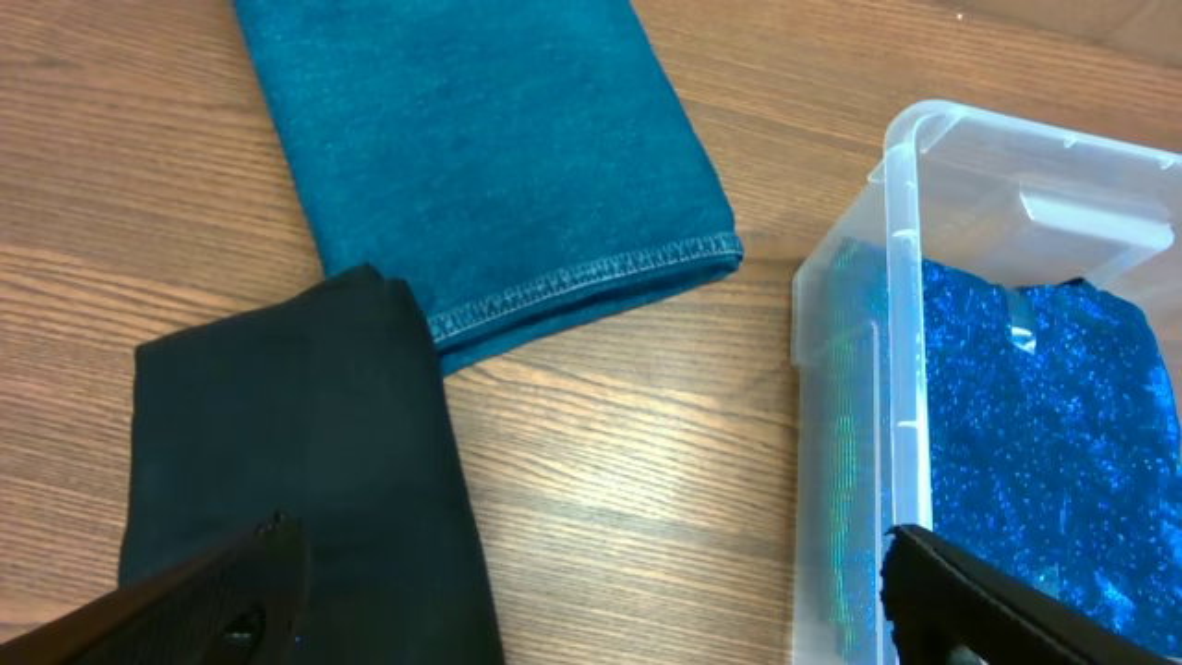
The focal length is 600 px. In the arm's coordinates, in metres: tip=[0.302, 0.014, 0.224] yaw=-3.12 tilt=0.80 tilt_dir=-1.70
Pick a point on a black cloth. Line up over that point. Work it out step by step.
Black cloth: at (292, 423)
Going straight down, the gripper lands at: (520, 542)
Offset right in the image: about -0.103 m
Offset up in the image: about 0.048 m
Image right, in the arm's axes = (cos(yaw), sin(yaw)) = (cos(-3.12), sin(-3.12)) = (-1.000, -0.022)
Image up, in the arm's axes = (-sin(yaw), cos(yaw)) = (0.022, -1.000)
Move = offset right * image right + offset up * image up = -0.103 * (-1.000, -0.022) + 0.048 * (0.022, -1.000) = (0.104, -0.046) m
Goal = tip + move = (0.302, 0.014) + (0.104, -0.046) = (0.406, -0.032) m
Length of the move = sqrt(0.104^2 + (-0.046)^2) = 0.114 m
Lined up before moving (within 0.02 m)? 0.114 >= 0.02, so no
